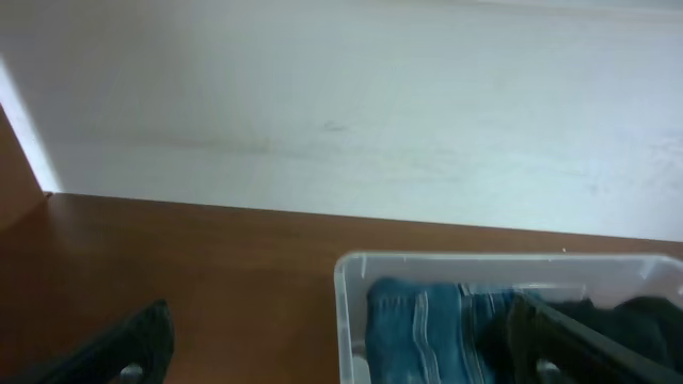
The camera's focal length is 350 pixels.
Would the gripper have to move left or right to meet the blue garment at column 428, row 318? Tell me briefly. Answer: That's right.
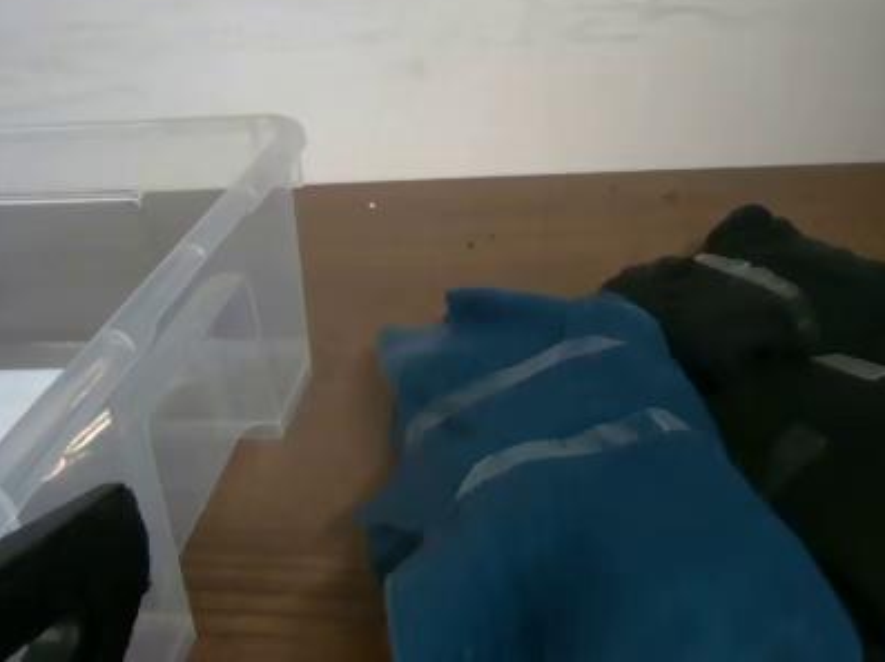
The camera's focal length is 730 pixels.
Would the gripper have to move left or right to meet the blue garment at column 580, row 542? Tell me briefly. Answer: That's right.
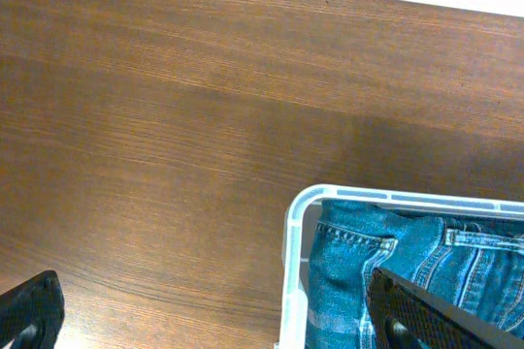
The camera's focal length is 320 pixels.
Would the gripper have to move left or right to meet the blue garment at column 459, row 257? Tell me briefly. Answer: That's right.
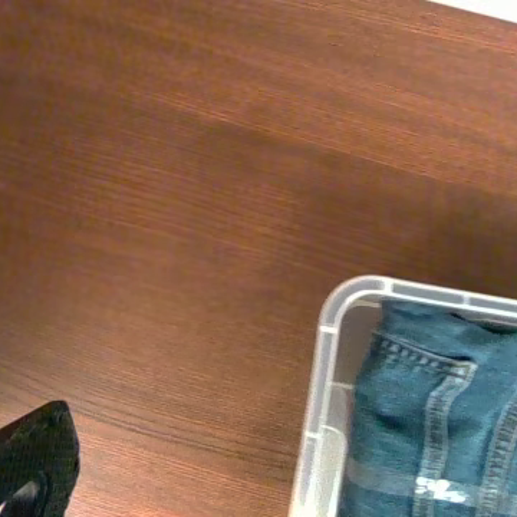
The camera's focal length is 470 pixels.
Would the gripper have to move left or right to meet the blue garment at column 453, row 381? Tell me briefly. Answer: That's right.
